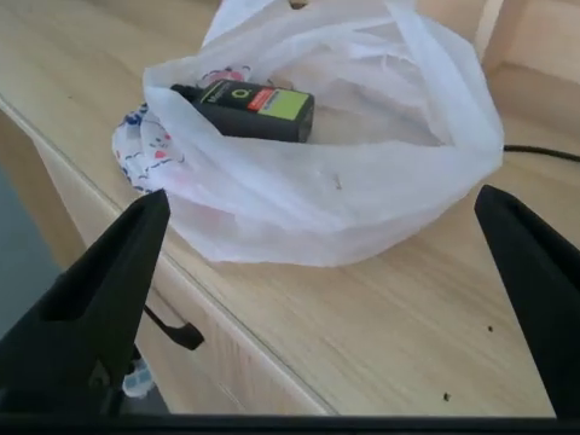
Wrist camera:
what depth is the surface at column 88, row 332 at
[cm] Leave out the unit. 7.0
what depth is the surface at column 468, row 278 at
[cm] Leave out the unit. 26.3
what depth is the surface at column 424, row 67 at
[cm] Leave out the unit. 34.0
